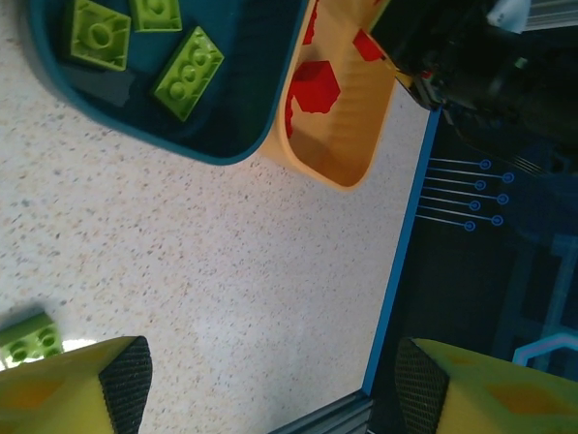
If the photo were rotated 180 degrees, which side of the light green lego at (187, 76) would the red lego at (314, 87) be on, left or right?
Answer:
Left
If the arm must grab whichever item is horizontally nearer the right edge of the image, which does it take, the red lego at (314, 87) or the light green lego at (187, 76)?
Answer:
The red lego
